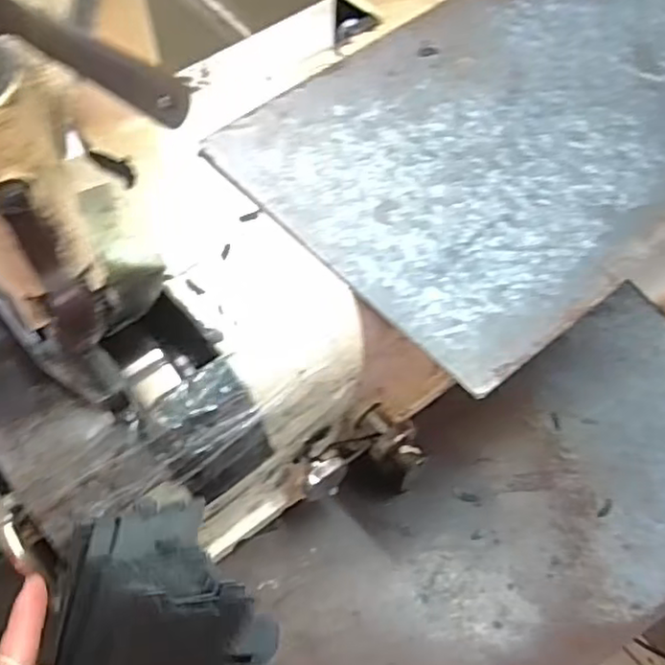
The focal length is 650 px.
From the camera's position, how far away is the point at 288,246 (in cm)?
39.3

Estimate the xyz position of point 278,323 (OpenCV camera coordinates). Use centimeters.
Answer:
(-3.2, -0.4, 36.8)

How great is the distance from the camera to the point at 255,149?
0.431 metres

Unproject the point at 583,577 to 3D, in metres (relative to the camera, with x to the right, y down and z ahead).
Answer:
(0.162, 0.161, 0.425)

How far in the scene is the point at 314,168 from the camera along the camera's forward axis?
42.5 cm

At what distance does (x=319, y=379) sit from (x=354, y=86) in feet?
0.716

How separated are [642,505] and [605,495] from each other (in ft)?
0.080

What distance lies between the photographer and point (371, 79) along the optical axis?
47.6 centimetres

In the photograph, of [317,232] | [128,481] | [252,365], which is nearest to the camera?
[128,481]

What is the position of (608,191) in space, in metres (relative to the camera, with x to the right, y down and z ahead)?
(0.166, -0.083, 0.424)

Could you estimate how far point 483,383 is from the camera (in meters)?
0.346

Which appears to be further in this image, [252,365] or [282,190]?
[282,190]

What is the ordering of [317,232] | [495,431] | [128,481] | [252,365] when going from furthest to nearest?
[495,431], [317,232], [252,365], [128,481]

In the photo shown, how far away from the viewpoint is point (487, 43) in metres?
0.500

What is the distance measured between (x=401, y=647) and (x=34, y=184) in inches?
13.28

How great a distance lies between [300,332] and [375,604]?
18.7 cm

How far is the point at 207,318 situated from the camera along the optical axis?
0.362 meters

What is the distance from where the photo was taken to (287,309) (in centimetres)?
37.3

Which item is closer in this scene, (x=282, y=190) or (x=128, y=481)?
(x=128, y=481)

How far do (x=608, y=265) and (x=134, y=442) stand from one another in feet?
0.928

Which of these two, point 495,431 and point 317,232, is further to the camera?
point 495,431

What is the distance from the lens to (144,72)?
0.877 ft

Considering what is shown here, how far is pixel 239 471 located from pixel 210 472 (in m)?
0.024
